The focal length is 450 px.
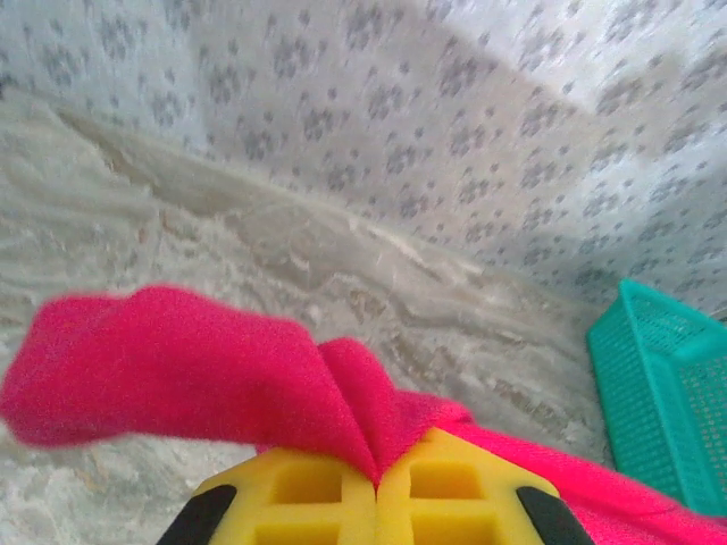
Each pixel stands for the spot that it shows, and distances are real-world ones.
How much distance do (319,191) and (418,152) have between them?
0.489 ft

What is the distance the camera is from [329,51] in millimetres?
474

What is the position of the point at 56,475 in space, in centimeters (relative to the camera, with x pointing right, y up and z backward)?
(-23.6, -15.2, -33.2)

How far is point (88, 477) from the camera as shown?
34.0 centimetres

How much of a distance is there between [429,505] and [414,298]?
0.541m

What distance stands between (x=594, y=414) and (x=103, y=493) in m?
0.603

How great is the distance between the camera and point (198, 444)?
38.7 centimetres

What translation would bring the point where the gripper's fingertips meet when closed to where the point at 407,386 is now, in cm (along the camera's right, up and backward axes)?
(4.3, -9.6, -42.3)

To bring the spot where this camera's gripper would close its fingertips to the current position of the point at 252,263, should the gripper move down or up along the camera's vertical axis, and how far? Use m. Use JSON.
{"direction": "up", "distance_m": 0.046}

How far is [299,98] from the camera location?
20.45 inches

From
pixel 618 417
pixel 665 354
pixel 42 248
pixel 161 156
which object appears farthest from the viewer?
pixel 665 354

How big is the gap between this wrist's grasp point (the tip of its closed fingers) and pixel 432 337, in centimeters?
49.1

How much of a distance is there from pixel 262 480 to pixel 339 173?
56.5 centimetres

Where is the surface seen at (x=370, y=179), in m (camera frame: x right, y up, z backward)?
(0.003, 0.128, -0.613)

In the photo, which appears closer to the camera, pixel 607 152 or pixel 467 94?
pixel 467 94

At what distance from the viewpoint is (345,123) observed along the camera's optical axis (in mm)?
544

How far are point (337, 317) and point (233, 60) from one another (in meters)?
0.309

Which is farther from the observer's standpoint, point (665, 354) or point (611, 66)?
point (665, 354)

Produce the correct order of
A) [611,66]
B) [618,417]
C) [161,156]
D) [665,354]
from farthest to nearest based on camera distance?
[665,354], [618,417], [161,156], [611,66]

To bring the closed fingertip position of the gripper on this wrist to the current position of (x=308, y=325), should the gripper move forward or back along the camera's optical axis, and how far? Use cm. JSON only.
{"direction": "forward", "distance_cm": 40.9}

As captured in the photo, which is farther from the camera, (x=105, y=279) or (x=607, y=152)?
(x=607, y=152)

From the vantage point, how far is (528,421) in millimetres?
570

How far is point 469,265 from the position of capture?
690 millimetres

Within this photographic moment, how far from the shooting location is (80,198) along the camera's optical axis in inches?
18.13

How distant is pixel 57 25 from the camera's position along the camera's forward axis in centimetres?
46.3

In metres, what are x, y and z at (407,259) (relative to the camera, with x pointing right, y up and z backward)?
(0.054, 0.020, -0.633)

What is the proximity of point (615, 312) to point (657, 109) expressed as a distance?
0.944ft
